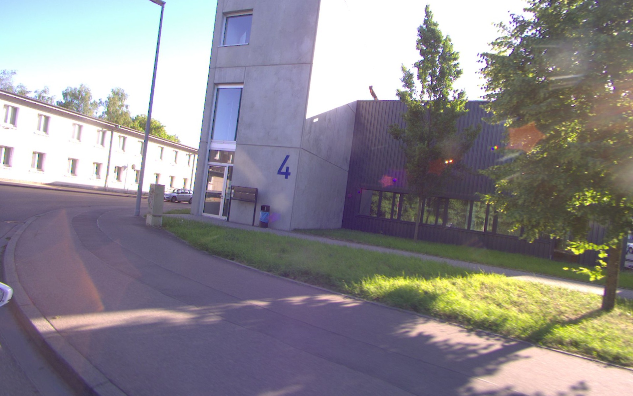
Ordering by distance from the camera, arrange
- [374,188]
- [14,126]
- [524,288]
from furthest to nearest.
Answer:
[14,126]
[374,188]
[524,288]

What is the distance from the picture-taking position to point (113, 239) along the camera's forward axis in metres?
8.09

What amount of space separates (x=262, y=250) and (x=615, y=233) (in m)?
6.91

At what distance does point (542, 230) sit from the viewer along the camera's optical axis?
19.5 feet

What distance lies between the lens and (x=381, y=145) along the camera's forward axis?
19592 millimetres

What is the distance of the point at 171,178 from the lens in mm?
40565

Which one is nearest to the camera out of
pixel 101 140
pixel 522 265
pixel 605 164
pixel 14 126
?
pixel 605 164

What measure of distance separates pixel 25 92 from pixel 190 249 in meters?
65.5

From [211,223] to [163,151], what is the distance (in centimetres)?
3055

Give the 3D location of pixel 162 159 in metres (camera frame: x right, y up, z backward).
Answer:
(-18.53, 5.39, -38.68)

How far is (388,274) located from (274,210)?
8183 mm

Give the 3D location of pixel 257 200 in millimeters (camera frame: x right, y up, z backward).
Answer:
(-2692, 262, -14499)

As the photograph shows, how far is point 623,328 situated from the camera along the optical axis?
515cm

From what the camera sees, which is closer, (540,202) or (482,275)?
(540,202)

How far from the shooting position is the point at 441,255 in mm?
11407

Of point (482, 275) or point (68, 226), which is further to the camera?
point (68, 226)

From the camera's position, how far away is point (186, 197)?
34531 millimetres

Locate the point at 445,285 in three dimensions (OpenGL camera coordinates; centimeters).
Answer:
(254, -151, -647)

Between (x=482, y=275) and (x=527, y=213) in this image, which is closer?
(x=527, y=213)

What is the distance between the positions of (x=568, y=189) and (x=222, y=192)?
1336 centimetres

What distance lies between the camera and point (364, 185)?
1984cm

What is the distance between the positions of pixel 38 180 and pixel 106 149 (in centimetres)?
650

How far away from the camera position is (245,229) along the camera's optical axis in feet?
43.1
